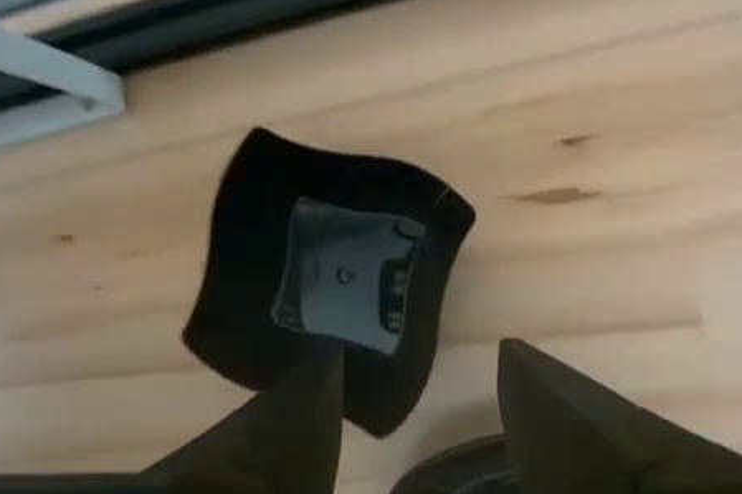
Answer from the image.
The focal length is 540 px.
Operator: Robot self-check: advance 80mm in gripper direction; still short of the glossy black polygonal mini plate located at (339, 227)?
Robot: yep
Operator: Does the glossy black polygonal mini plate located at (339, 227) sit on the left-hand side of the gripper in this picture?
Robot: yep
